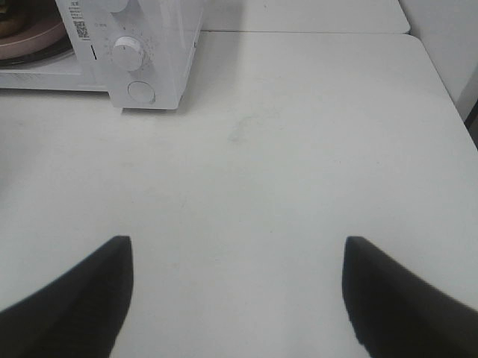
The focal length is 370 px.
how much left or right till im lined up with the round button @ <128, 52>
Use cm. 12.3 cm to the left.
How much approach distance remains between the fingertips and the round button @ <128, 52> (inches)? 14.3 in.
